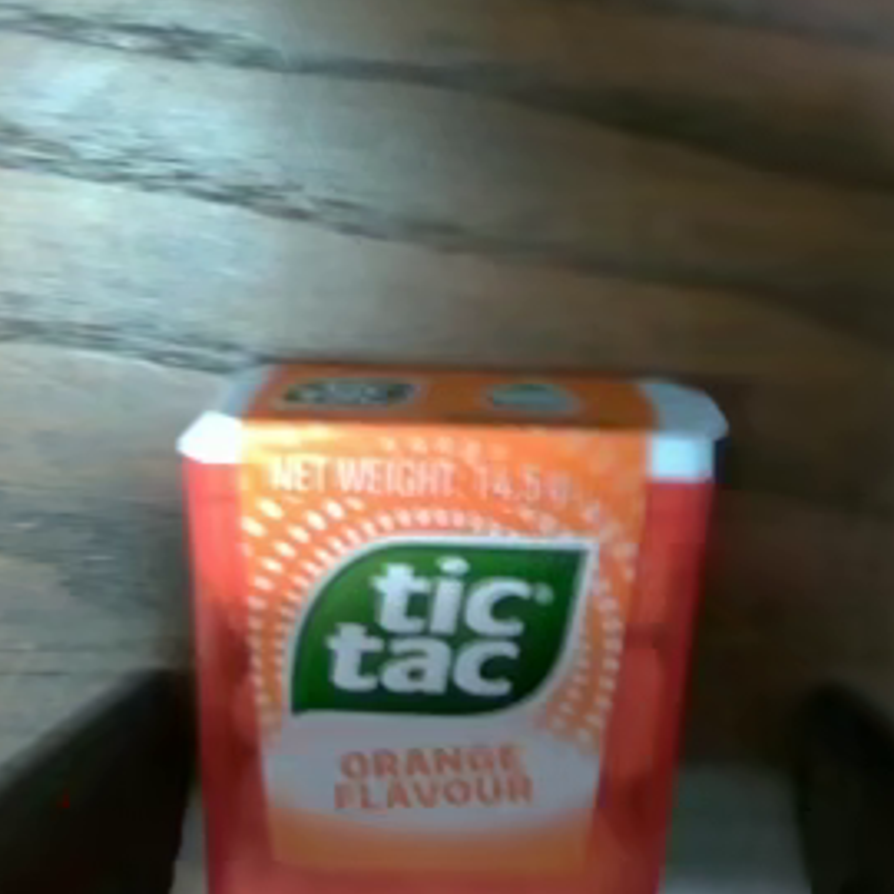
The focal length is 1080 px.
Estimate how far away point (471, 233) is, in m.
0.09
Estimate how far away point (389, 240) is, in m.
0.09
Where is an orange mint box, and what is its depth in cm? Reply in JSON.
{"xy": [451, 514], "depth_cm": 7.6}
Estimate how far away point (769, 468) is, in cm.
9.3
